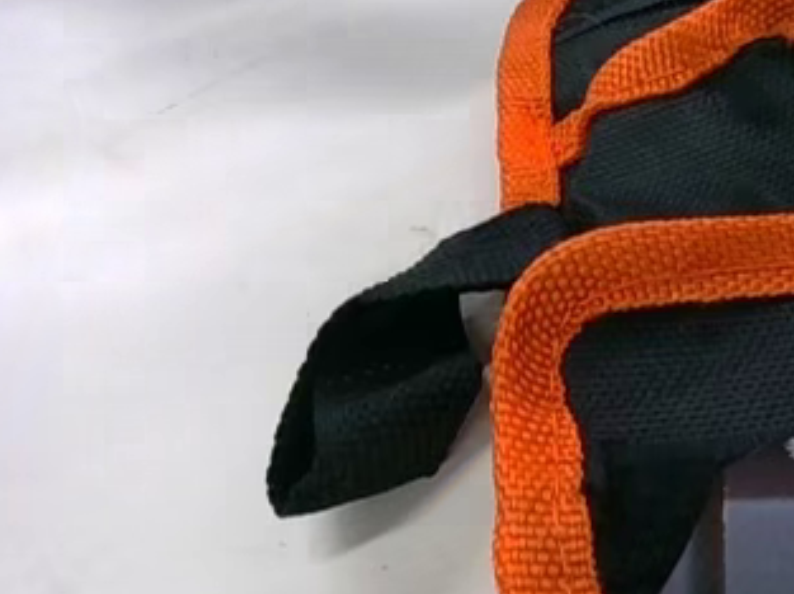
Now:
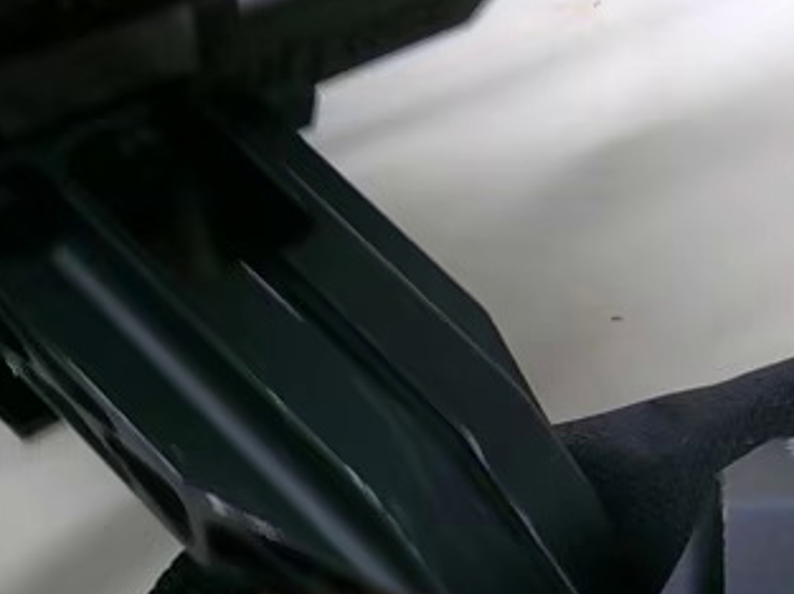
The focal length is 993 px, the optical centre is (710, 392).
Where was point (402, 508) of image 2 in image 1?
moved
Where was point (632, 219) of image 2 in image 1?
out of view
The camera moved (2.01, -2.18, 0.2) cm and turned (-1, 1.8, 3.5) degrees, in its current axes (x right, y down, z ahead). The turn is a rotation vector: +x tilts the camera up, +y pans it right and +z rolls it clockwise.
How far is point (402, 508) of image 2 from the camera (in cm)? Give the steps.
Same point in image 1: it moved, so can't triangulate
Depth ~ 8.5 cm
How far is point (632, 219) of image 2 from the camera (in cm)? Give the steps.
Same point in image 1: out of view, so can't triangulate
Depth ~ 15.9 cm
